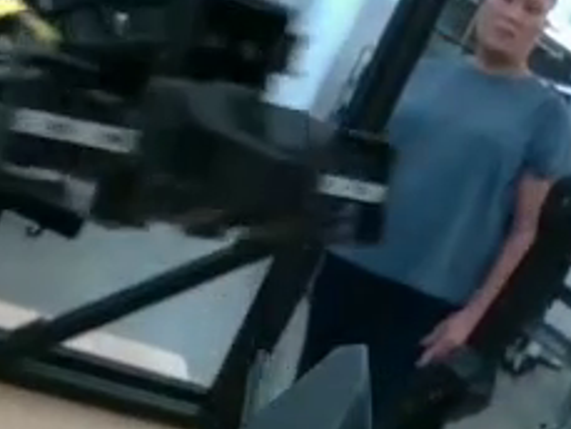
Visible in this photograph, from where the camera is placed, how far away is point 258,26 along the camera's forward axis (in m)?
0.40

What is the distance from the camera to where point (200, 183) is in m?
0.34

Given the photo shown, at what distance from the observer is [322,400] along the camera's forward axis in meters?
0.09

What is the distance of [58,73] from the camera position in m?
0.36

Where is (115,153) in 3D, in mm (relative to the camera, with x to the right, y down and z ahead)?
(-70, -26, 352)

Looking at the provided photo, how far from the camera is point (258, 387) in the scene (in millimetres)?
801

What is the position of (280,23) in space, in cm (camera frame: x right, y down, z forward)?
(-0.1, -9.3, 40.0)

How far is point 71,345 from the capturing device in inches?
33.91

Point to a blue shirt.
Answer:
(470, 168)

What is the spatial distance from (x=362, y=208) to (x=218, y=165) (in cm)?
11.0

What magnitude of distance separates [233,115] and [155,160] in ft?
0.14

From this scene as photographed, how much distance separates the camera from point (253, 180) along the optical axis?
1.053 feet

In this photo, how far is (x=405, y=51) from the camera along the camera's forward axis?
758mm
